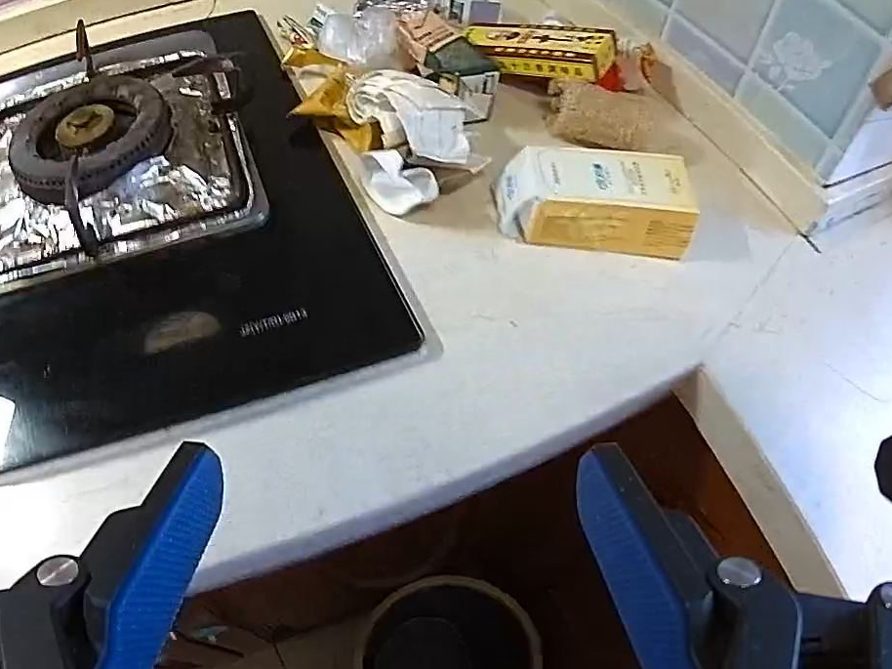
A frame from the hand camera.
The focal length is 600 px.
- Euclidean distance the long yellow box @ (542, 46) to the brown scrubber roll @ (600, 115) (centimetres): 9
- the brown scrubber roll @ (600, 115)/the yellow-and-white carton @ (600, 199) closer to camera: yellow-and-white carton
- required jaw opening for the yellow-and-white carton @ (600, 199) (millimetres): 72
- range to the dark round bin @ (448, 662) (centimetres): 85
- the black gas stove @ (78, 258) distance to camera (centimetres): 35
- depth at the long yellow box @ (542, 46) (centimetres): 47
